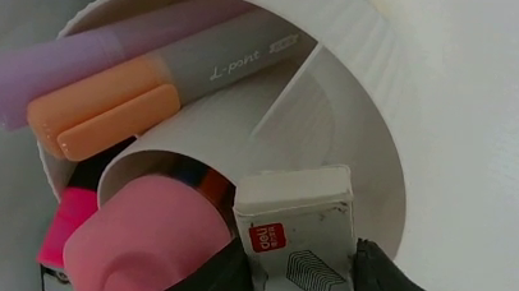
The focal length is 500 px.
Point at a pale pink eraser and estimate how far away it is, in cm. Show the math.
Location: (159, 230)
Edge pixels: (71, 279), (207, 201)
Apparent size = √((207 − 71)² + (279 − 201)²) = 157 px
Real size ≈ 4.5 cm
Distance from the camera = focal length × real size ÷ apparent size = 500 × 4.5 ÷ 157 = 14.3 cm
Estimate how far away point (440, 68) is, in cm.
23.7
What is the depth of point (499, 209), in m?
0.27
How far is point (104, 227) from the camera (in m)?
0.14
